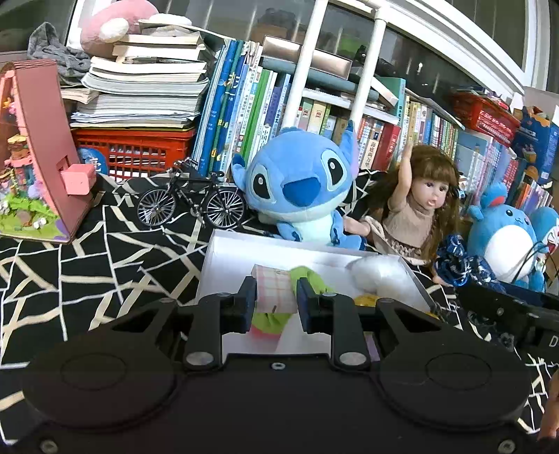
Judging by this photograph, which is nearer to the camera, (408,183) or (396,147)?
(408,183)

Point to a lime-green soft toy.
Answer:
[311, 279]

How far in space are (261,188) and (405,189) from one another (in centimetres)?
24.4

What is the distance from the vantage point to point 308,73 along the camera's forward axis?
1.210ft

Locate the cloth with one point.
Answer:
(105, 258)

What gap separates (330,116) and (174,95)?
0.887 ft

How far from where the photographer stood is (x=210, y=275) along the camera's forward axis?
11.51 inches

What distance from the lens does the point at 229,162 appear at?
1.341 feet

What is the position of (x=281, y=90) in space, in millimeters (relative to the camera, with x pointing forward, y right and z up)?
(392, 6, 213)

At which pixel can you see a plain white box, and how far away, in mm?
[245, 255], 345 mm

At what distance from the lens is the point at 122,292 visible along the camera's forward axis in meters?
0.236

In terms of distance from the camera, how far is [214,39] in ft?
1.128

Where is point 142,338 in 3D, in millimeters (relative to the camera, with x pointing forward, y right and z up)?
(62, -39, -34)

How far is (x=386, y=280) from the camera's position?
1.121ft

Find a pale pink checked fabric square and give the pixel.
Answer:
[276, 293]

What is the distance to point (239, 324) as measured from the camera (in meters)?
0.095

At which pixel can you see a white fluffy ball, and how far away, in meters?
(381, 276), 0.343 meters

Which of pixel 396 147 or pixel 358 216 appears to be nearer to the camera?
pixel 396 147

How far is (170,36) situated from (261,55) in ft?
0.503

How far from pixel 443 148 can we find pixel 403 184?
260 millimetres

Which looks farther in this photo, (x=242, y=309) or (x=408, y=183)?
(x=408, y=183)

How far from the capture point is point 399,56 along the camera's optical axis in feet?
1.923
